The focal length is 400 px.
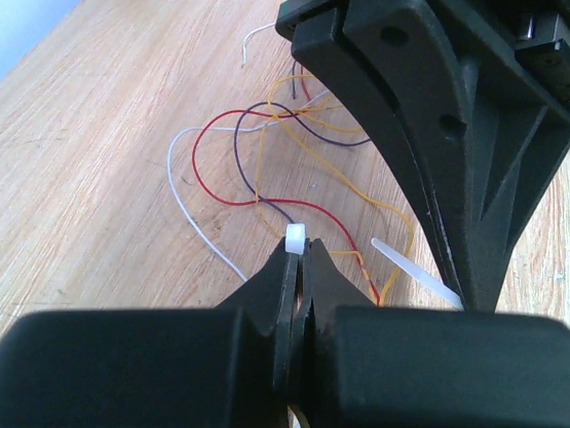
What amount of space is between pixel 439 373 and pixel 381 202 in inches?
9.66

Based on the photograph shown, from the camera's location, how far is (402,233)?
0.252 m

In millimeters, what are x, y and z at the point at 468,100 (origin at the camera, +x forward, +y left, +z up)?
(109, -51, 32)

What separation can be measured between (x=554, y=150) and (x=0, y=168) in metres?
0.448

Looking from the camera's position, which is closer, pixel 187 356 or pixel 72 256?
pixel 187 356

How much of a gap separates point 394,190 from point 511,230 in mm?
126

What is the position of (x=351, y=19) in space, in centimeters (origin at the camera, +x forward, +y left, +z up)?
(10.2, -1.7, 5.1)

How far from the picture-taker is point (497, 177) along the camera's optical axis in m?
0.137

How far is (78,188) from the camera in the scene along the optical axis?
34.9 cm

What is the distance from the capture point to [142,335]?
0.111 ft

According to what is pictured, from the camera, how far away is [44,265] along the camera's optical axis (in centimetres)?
30.6

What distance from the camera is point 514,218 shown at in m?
0.149

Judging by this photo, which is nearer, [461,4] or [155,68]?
[461,4]

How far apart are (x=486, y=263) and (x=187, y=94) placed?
0.332m

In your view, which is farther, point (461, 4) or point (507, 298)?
point (507, 298)

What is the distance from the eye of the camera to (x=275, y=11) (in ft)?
1.486

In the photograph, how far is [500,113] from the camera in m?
0.139

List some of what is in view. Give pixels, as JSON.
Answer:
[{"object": "wires", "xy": [297, 111]}, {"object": "zip tie", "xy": [414, 272]}]
